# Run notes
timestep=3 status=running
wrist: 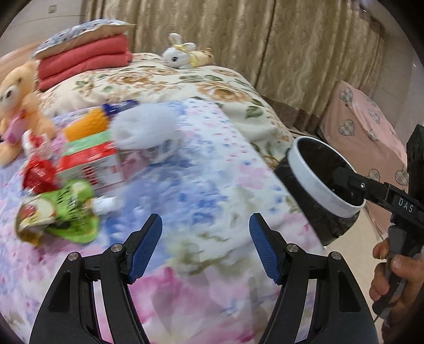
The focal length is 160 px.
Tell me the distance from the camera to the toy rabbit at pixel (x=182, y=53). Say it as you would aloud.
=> Sixty-four centimetres
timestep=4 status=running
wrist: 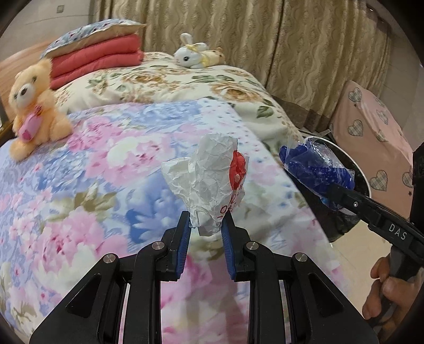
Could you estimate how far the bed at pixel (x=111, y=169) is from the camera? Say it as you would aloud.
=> Twenty-two centimetres
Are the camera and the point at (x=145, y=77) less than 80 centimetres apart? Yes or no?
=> Yes
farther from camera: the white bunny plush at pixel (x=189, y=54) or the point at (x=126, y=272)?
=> The white bunny plush at pixel (x=189, y=54)
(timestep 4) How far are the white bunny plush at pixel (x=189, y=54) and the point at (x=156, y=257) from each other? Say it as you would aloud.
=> Eighty-five centimetres
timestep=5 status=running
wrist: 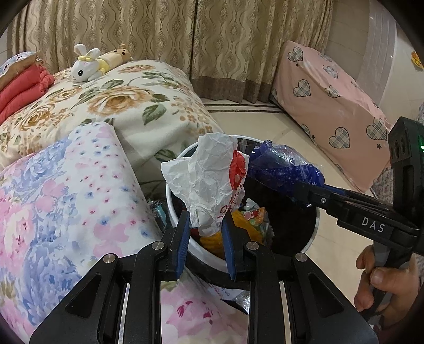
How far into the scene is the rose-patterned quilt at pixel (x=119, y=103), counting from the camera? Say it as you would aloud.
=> Thirty-five centimetres
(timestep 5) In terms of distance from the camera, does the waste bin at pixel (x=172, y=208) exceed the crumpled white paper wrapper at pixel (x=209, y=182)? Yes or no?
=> Yes
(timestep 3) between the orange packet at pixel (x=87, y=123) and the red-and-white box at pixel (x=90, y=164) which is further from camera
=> The orange packet
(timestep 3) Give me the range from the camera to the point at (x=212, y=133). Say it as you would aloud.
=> Thirty-one centimetres
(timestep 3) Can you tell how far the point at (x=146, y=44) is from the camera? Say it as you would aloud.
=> One hundred nine centimetres
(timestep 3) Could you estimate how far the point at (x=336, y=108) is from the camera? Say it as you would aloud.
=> One hundred twenty-three centimetres
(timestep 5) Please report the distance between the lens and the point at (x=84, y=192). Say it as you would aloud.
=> Nineteen centimetres
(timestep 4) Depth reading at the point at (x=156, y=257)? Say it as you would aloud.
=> Seven centimetres
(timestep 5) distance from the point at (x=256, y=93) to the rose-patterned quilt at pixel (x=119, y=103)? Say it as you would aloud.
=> One hundred fifty-eight centimetres
